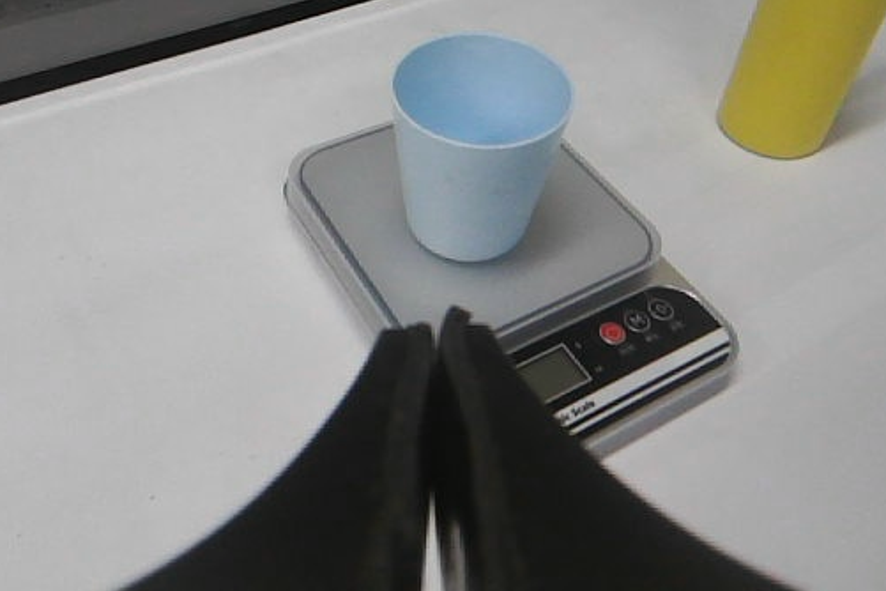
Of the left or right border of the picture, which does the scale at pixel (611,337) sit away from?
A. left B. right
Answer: A
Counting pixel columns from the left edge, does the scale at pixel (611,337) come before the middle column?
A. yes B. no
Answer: B
